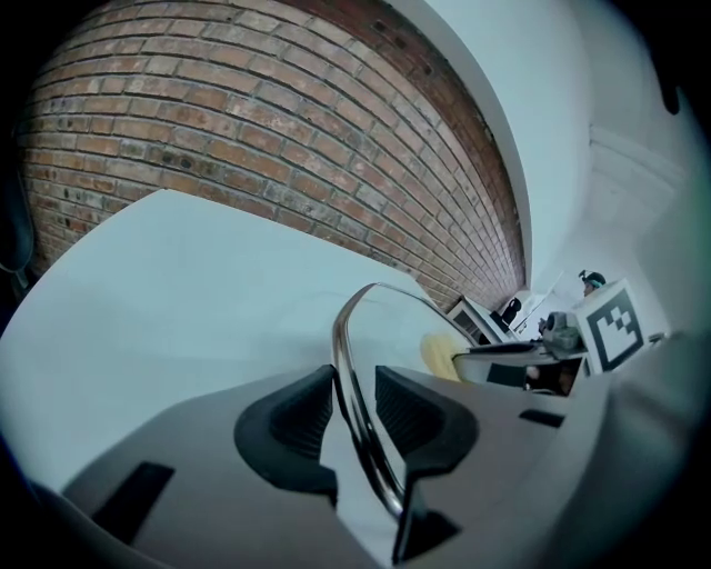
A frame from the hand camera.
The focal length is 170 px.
How much distance separates the camera from the spot at (206,273)? (in centimetres) Digits only.
16.2
Estimate the camera's range to the spot at (269,265). (in centimetres) Digits only.
24.5
How much more distant from the viewpoint is the spot at (359,172) than the spot at (249,296)? (in centimetres) Digits only.
27.7
How far away from the viewer does the spot at (272,150) sit? (in centimetres) Digits only.
34.5
The spot at (500,189) is how far from the camera? (in centimetres) Digits only.
66.3
Distance from the spot at (269,265) to the spot at (272,150)? (in centimetres) Digits only.
34.5
I want to know how far the spot at (290,333) is from the camera. (in centimetres) Digits only.
17.6
Between the spot at (500,189) and the spot at (359,172), how far is it? (in centimetres) Digits only.
81.4
